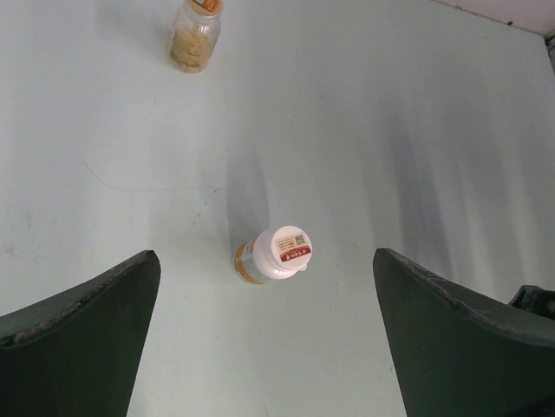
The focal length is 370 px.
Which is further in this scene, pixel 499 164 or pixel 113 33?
pixel 499 164

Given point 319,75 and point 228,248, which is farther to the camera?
point 319,75

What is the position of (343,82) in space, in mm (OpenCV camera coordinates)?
(98, -185, 554)

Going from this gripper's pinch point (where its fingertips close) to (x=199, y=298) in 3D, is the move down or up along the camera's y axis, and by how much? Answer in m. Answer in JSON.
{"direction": "down", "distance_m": 0.075}

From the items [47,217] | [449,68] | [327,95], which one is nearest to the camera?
[47,217]

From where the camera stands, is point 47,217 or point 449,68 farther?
point 449,68

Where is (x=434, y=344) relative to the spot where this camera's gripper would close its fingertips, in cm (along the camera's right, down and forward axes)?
(4.5, 1.5, -5.4)

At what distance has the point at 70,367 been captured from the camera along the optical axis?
82 mm

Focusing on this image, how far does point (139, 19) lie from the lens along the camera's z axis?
44.7 centimetres

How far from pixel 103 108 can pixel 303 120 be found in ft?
0.81

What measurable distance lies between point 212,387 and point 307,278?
0.16 metres

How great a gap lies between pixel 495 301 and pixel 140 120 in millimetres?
404

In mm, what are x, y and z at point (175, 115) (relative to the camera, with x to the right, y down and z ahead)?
(-120, -109, 434)

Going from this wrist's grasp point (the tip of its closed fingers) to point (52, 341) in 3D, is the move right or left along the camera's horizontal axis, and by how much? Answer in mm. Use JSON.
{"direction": "left", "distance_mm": 41}

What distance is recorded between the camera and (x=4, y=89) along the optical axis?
367 mm

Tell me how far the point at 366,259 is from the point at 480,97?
0.41 m

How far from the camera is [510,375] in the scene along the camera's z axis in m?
0.07

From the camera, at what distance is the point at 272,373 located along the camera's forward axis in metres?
0.40

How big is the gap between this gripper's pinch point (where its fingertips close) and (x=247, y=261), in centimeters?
22.3

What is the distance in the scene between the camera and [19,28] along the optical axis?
38.8 centimetres

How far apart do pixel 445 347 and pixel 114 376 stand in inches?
3.52

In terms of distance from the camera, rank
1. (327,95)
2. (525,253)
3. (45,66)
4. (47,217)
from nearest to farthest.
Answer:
(47,217) → (45,66) → (327,95) → (525,253)

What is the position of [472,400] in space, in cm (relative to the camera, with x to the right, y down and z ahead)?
(4.0, 4.0, 7.7)

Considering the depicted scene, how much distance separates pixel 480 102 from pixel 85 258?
2.229ft

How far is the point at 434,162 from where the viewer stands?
584 mm

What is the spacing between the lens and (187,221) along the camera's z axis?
407mm

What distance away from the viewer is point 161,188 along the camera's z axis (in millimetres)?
404
